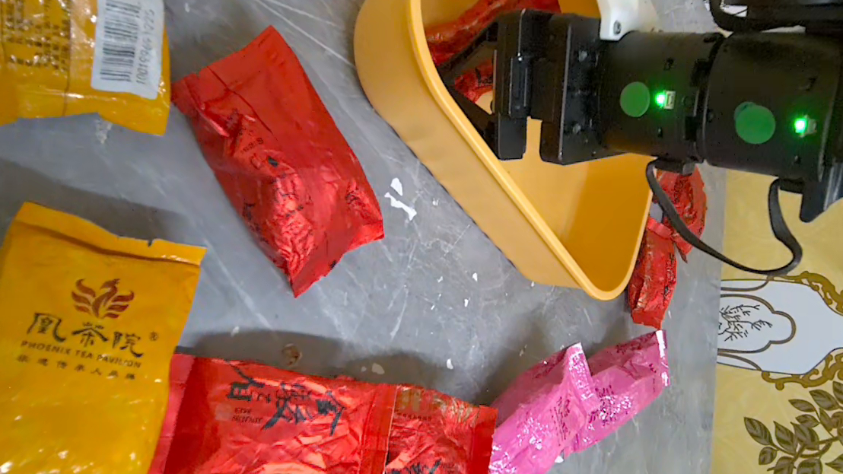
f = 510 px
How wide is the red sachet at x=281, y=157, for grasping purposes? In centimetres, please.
5.2 cm.
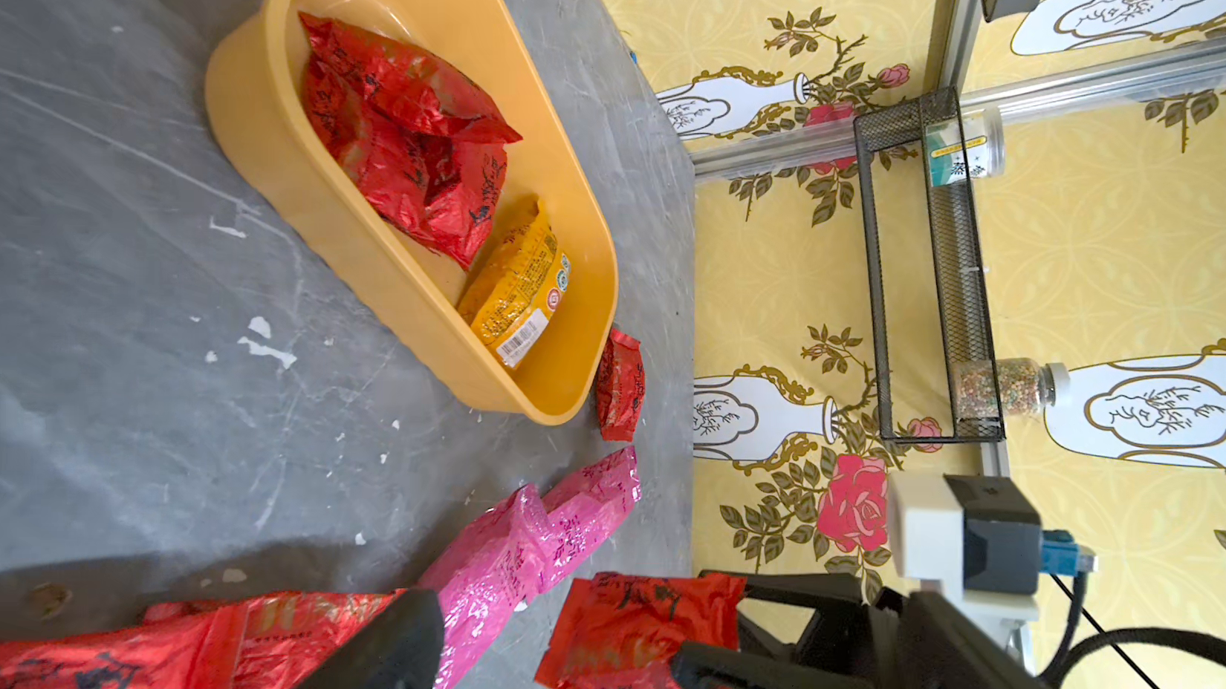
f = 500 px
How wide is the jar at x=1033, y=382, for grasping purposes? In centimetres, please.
6.0 cm.
